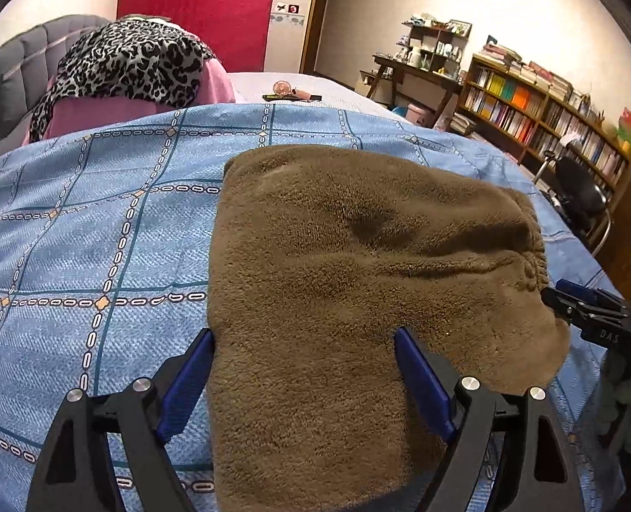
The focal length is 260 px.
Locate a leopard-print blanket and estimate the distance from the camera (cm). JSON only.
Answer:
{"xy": [138, 69], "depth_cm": 44.6}

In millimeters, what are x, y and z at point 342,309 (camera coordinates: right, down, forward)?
(11, 22, 104)

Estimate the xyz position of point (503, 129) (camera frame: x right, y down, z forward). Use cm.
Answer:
(157.3, -105.0, 156.5)

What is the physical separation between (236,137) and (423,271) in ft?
0.977

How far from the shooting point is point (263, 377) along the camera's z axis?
8.3cm

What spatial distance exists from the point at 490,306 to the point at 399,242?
0.066 meters

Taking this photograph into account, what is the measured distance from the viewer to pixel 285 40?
8.078 feet

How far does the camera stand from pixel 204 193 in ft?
0.779

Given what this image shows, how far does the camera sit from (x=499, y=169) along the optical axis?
0.466 m

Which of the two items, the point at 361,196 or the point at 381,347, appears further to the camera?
the point at 361,196

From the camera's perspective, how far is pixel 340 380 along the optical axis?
86mm

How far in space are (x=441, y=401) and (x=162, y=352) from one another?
153 mm

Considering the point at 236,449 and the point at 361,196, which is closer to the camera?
the point at 236,449

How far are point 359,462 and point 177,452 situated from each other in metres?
0.099

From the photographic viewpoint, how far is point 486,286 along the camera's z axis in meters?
0.130

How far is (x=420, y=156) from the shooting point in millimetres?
391

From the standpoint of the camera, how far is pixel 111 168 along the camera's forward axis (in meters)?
0.239

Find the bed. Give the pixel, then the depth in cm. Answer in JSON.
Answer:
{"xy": [95, 235], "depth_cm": 17.9}

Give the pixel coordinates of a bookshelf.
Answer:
(542, 111)

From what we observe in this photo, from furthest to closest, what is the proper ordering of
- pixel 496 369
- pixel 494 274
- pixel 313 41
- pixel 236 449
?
pixel 313 41 → pixel 494 274 → pixel 496 369 → pixel 236 449
